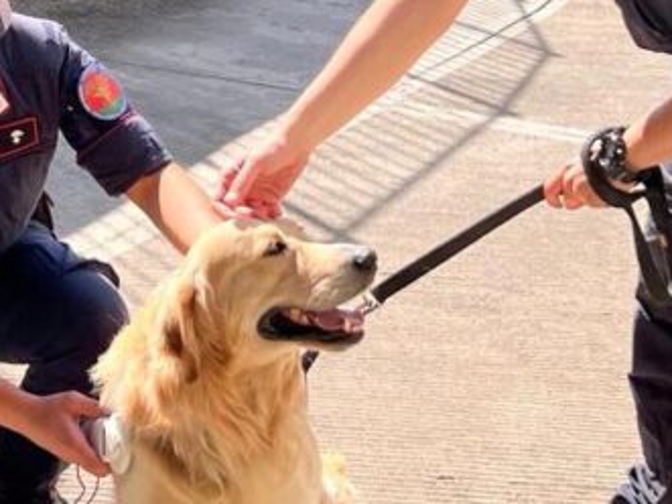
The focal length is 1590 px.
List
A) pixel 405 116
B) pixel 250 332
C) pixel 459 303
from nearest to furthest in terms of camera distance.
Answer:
1. pixel 250 332
2. pixel 459 303
3. pixel 405 116

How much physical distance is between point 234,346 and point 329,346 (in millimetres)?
171

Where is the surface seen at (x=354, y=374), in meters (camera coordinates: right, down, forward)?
(0.05, 0.33, 4.32)

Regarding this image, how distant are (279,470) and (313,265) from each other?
399 mm

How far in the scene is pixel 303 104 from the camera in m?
3.10

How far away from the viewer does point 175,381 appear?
2877 mm

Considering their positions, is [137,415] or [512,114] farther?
[512,114]

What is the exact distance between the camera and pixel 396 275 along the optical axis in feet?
9.86

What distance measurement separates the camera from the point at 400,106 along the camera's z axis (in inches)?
250

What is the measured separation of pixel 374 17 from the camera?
3089 millimetres

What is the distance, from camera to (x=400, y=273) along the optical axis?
9.87 feet

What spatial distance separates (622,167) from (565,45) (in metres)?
4.94

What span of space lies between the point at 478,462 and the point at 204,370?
4.07 feet

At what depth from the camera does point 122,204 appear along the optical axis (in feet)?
17.2

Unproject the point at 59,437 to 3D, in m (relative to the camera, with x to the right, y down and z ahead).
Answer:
(-0.52, 0.35, 2.99)

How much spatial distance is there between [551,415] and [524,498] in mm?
433

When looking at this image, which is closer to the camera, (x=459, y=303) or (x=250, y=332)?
(x=250, y=332)

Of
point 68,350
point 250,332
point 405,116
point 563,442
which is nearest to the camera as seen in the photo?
point 250,332

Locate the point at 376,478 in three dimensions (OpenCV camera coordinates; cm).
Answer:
(10, 54, 384)

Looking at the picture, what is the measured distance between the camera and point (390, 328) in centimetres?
460

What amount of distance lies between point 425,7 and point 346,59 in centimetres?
18

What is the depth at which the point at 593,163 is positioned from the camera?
2686 millimetres
